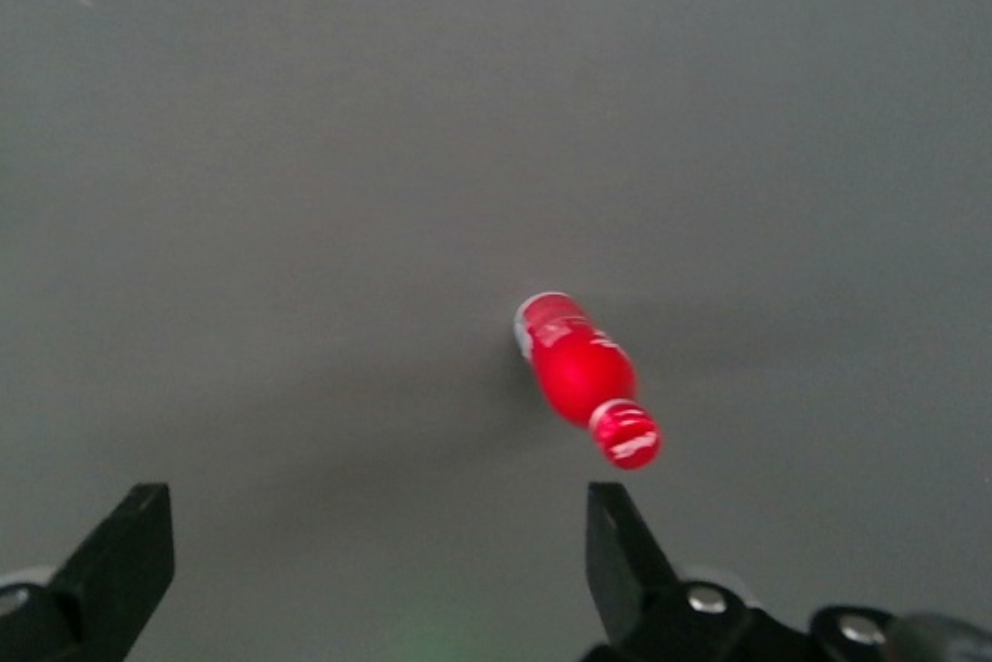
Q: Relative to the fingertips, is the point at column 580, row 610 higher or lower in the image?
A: lower
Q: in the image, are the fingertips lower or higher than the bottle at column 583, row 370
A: lower
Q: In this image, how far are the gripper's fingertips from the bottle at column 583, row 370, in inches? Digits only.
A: 9.7
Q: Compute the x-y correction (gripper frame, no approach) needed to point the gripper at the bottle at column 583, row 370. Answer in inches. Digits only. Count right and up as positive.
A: 3.9, -1.5
